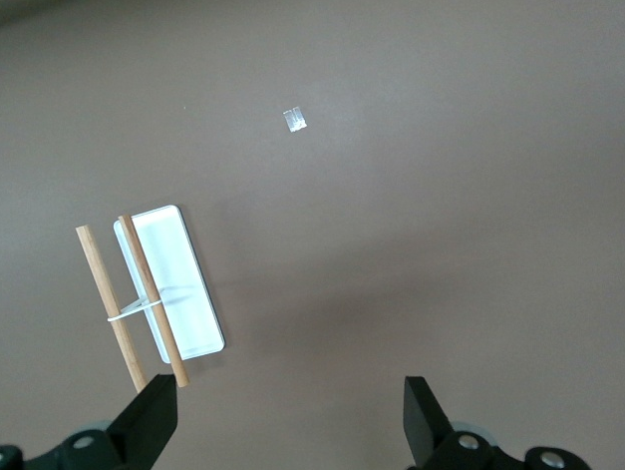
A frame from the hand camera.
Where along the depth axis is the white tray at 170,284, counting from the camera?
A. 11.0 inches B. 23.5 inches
B
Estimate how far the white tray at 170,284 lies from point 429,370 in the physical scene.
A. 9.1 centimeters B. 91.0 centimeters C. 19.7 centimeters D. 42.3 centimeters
D
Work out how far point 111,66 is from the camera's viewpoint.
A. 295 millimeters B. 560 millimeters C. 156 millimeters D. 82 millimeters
B
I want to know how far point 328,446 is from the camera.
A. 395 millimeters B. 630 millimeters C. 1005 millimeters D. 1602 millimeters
B
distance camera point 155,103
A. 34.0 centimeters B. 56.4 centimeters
B
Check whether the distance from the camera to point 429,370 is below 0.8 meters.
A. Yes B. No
A
